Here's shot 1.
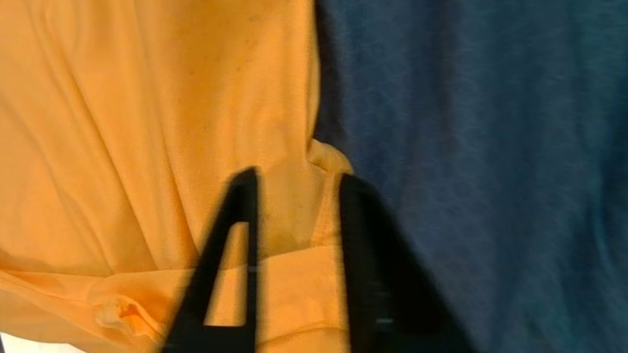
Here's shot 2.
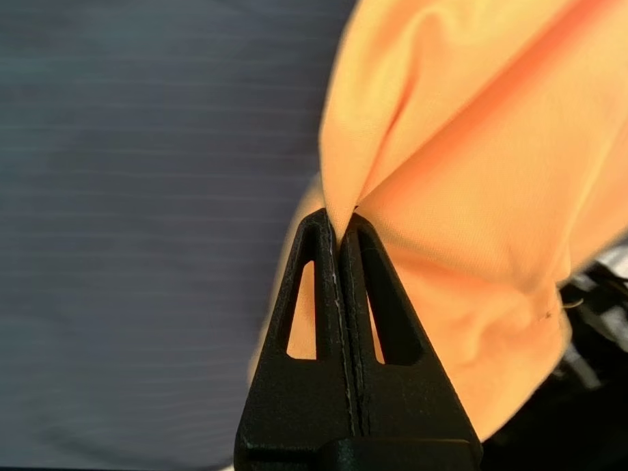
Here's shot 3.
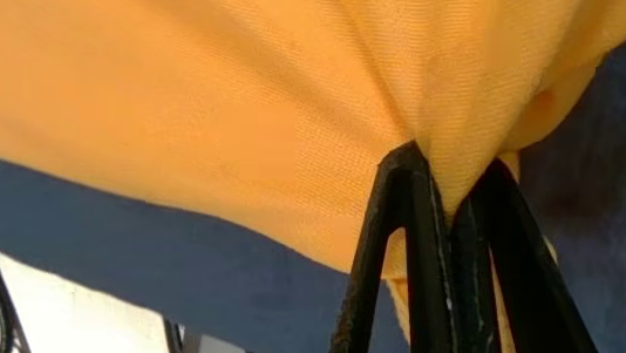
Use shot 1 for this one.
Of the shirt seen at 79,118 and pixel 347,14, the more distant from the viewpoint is the shirt seen at 79,118.
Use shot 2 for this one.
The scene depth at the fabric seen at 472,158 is 0.142 meters.
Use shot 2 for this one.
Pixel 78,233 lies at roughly 0.144 meters from the camera.
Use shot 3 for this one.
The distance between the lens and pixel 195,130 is 0.179 meters.
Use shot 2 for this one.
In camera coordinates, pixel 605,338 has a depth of 0.570 meters.
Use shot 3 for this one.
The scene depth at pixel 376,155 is 0.149 meters.
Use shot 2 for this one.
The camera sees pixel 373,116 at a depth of 0.121 meters.
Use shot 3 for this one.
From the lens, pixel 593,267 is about 0.164 meters away.
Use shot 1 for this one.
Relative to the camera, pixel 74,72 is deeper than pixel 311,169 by 0.031 meters.
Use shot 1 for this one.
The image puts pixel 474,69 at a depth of 0.162 meters.
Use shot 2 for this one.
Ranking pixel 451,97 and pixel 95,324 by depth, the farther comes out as pixel 95,324.
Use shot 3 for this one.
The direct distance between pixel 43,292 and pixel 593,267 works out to 1.367 meters.
